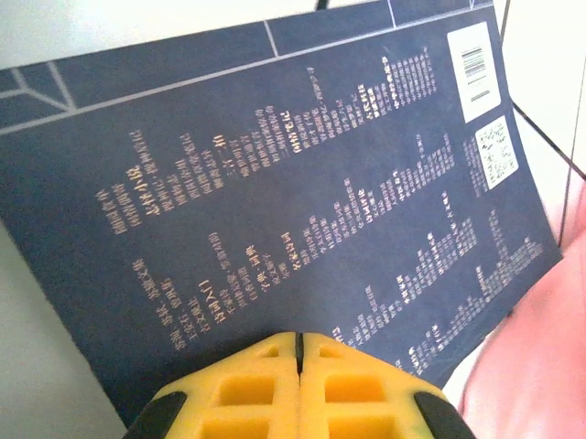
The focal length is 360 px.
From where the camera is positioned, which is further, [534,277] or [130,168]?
[534,277]

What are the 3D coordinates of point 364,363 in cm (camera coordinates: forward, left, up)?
(7.4, -1.5, -2.9)

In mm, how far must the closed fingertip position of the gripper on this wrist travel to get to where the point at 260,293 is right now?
18

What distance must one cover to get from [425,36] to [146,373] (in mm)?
140

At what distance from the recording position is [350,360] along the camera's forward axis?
76 millimetres

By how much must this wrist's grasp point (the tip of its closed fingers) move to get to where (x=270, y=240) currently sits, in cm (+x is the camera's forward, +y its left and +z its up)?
(0.3, 0.7, 2.9)

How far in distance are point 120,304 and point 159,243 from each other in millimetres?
15

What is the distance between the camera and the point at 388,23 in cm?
12.1

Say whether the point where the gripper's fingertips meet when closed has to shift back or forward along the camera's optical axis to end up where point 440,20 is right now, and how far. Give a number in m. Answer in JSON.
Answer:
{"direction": "forward", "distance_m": 0.043}

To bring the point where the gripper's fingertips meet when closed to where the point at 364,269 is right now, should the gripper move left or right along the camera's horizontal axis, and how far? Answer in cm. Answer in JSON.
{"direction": "right", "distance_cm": 2.2}

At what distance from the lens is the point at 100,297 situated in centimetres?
7.5

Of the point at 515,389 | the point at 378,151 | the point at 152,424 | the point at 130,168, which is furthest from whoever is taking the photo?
the point at 515,389

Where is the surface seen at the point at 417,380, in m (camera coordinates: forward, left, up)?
(0.068, -0.024, -0.030)

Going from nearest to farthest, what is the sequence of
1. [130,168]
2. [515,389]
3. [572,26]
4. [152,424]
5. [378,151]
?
[152,424], [130,168], [378,151], [515,389], [572,26]

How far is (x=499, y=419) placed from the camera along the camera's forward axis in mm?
172

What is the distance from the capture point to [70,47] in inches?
2.88

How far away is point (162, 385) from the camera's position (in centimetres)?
8.3

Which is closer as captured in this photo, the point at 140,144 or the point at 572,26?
the point at 140,144

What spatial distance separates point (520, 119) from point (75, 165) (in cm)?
19.5

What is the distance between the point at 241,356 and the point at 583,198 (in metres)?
0.252

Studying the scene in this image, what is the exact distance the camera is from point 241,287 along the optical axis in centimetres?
9.3

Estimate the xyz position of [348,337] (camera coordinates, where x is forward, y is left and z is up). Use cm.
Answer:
(11.4, -1.8, -3.6)

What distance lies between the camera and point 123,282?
0.077 metres

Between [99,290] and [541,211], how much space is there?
20.5 cm

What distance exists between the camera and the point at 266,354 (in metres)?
0.081

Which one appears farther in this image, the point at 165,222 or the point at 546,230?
the point at 546,230
